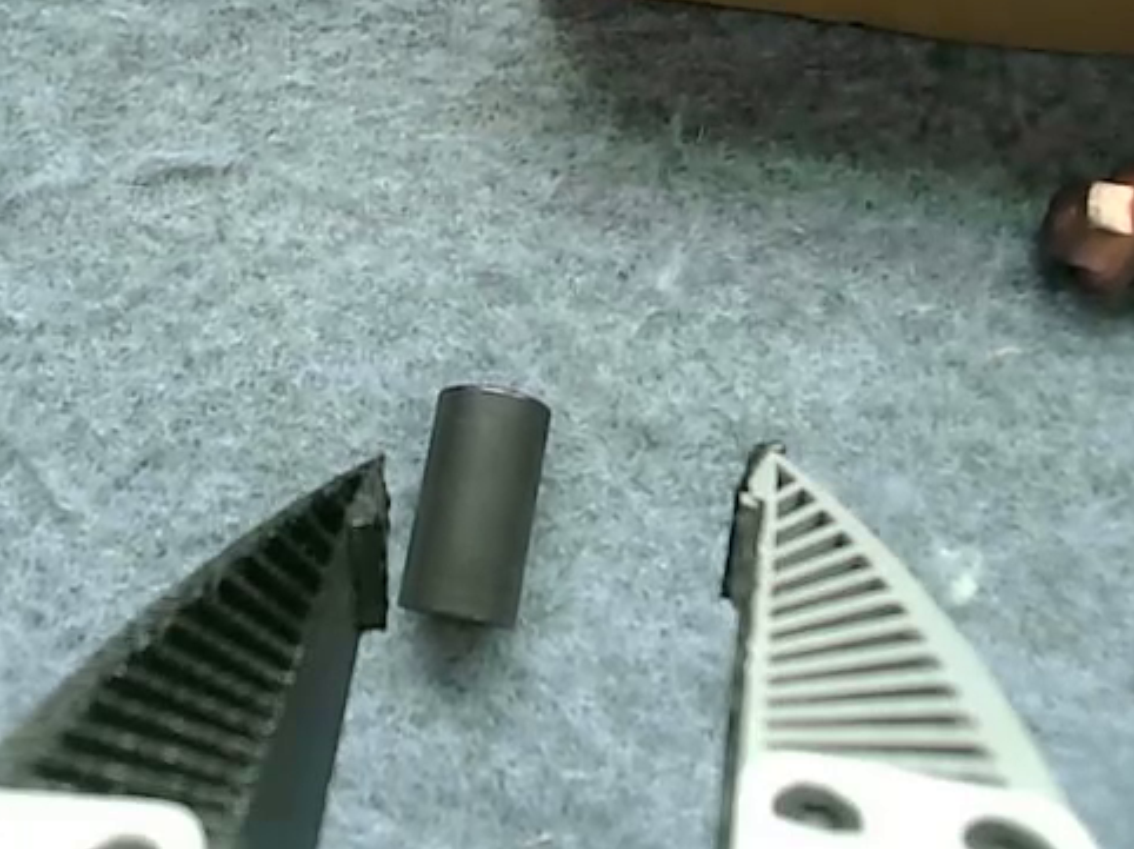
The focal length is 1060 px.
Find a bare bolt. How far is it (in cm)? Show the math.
Location: (1109, 226)
Endpoints: (1108, 178), (1131, 279)
Size in pixels = √((1131 − 1108)² + (279 − 178)²) = 104 px
Actual size ≈ 1.6 cm
Distance from the camera = focal length × actual size ÷ size in pixels = 1060 × 1.6 ÷ 104 = 16.3 cm
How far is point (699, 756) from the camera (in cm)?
15.6
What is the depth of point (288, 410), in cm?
17.6
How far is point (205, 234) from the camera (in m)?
0.186
